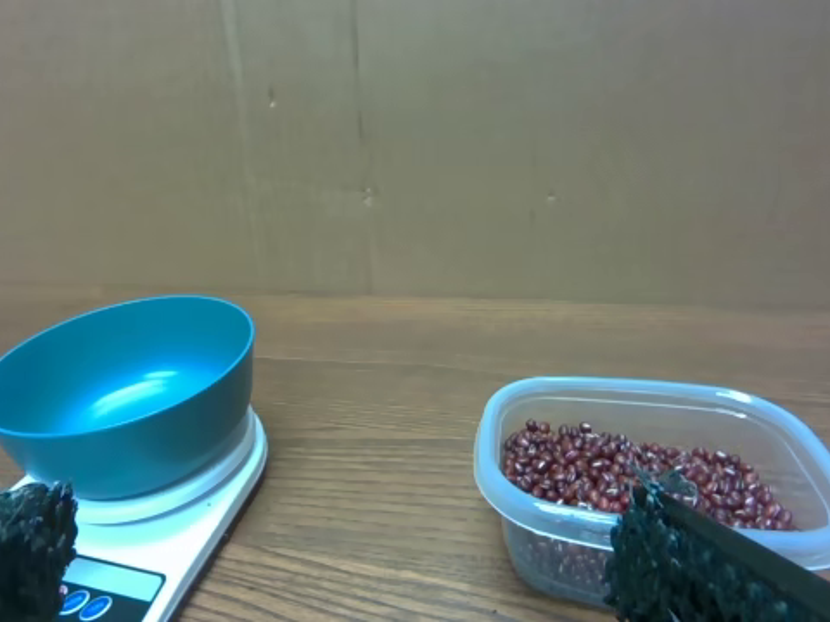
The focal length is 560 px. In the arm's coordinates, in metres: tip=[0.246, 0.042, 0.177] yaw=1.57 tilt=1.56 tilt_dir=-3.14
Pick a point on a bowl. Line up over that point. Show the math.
Bowl: at (120, 393)
Going straight down, the gripper lands: below the picture
Offset right in the picture ≈ -0.186 m
Offset up in the picture ≈ 0.277 m
Picture right, in the arm's axes = (cos(yaw), sin(yaw)) = (cos(1.57), sin(1.57)) = (0.001, 1.000)
Picture up, in the arm's axes = (-sin(yaw), cos(yaw)) = (-1.000, 0.001)
Move = offset right × picture right + offset up × picture up = -0.186 × (0.001, 1.000) + 0.277 × (-1.000, 0.001) = (-0.277, -0.186) m
Target = tip + move = (0.246, 0.042) + (-0.277, -0.186) = (-0.031, -0.144) m
Distance to move = √((-0.277)² + (-0.186)²) = 0.334 m
Lined up before moving (within 0.02 m)? 0.334 ≥ 0.02, so no
